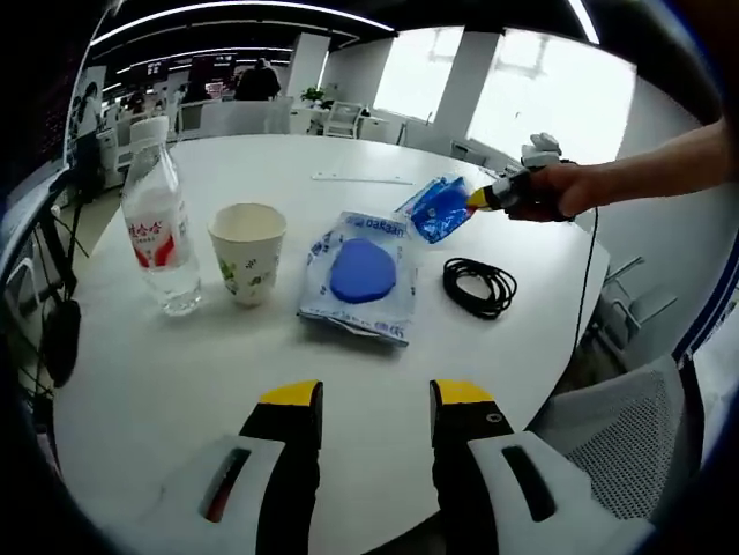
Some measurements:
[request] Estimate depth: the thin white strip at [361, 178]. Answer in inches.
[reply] 22.9 inches
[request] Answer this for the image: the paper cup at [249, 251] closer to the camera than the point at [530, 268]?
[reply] yes
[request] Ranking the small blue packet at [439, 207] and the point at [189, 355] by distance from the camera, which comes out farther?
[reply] the small blue packet at [439, 207]
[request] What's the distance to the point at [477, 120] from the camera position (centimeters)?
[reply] 241.3 centimeters
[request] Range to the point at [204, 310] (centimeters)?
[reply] 19.4 centimeters
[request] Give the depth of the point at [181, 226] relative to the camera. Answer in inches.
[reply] 5.6 inches
